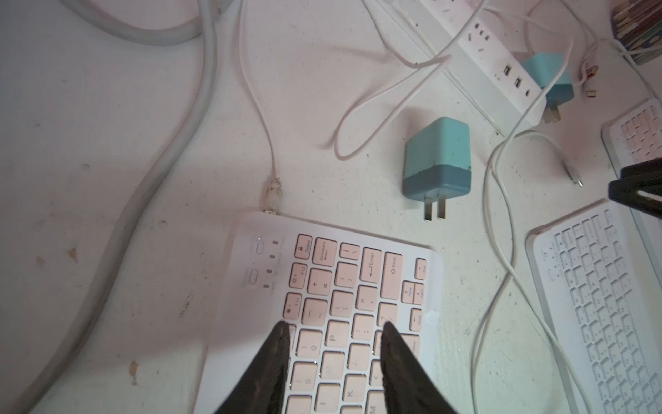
Is the teal charger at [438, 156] closer to the image's left edge than to its right edge? no
Assuming grippers parked at each side edge of the image and the closer one picks things up, will the right gripper pick up the teal charger? yes
If this photo were placed immediately to the left of another photo, would the power strip be closer to the join than to this photo's outer edge? yes
